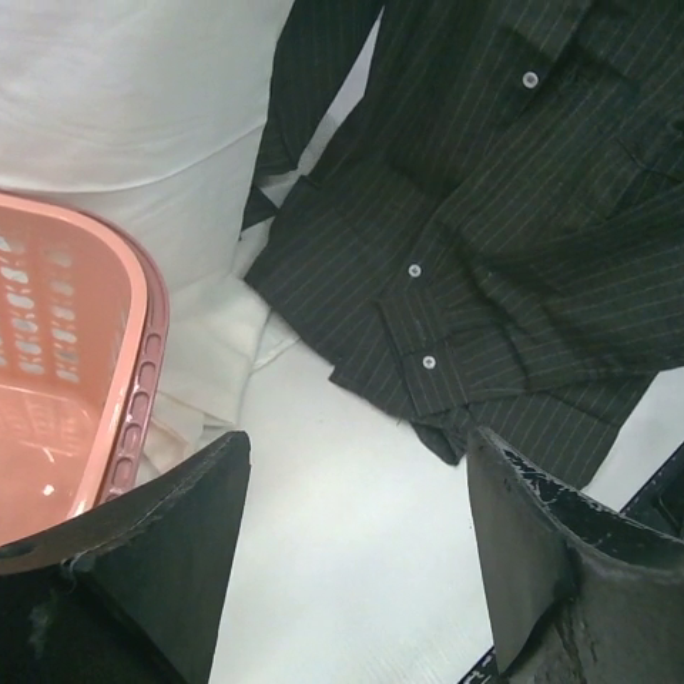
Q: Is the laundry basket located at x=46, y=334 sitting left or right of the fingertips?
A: left
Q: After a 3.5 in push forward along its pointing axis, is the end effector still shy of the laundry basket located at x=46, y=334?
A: yes
